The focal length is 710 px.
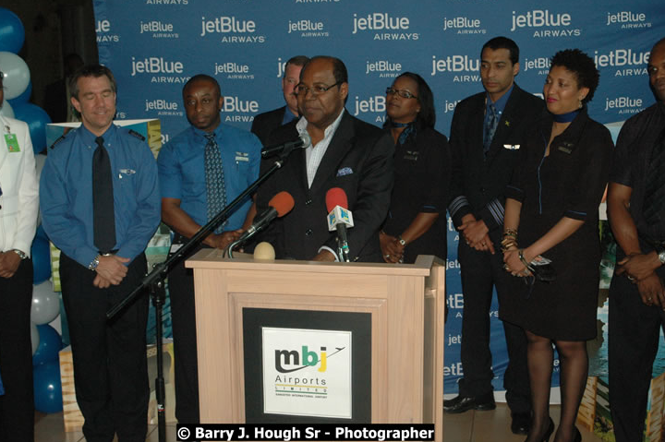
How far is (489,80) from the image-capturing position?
158 inches

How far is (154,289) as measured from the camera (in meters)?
2.49

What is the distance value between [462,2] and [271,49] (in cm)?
129

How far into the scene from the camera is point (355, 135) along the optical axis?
3.12 meters

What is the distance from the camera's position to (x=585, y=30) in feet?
14.7

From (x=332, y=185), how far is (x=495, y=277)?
4.85 feet

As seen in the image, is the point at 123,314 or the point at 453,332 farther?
the point at 453,332

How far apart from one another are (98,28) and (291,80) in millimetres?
1528

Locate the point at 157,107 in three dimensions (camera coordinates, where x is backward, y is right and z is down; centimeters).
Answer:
(-491, -122, -79)

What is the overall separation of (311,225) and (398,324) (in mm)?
971

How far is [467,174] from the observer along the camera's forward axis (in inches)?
164

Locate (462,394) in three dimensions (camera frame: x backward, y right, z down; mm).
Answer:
(-4433, 812, 1087)

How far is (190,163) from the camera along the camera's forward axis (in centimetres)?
388

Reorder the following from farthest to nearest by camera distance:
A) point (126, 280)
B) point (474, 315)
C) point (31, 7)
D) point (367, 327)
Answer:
point (31, 7) → point (474, 315) → point (126, 280) → point (367, 327)

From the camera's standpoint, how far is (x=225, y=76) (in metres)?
4.83

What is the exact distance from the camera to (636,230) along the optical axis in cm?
344

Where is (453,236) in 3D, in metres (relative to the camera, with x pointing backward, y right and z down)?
(-4.82, 0.83, 0.11)

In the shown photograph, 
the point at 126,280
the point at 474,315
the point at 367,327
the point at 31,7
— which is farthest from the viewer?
the point at 31,7

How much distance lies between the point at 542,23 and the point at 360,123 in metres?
1.96

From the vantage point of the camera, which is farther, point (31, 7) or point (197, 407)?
point (31, 7)

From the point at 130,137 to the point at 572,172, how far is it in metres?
2.24

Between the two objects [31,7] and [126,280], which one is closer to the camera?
[126,280]

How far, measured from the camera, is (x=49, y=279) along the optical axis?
182 inches
